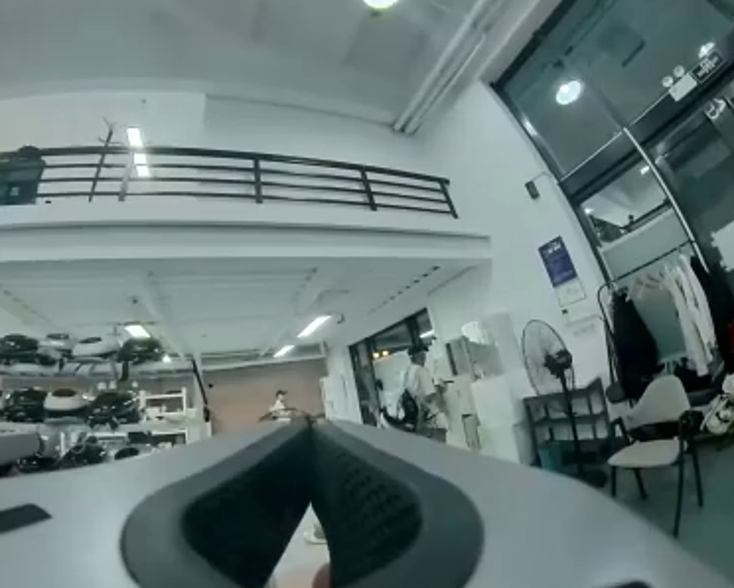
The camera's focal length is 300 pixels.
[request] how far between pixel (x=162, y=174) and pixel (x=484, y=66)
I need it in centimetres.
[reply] The distance is about 432.3 cm.
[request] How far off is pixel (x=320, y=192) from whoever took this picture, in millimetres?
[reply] Approximately 3179 mm.
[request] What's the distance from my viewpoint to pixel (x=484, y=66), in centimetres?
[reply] The depth is 342.7 cm.
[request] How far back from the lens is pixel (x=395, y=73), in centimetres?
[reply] Around 446.4 cm.
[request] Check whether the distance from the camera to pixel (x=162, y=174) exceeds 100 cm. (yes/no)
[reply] Yes.
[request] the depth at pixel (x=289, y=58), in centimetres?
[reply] Somewhere near 367.0 cm.
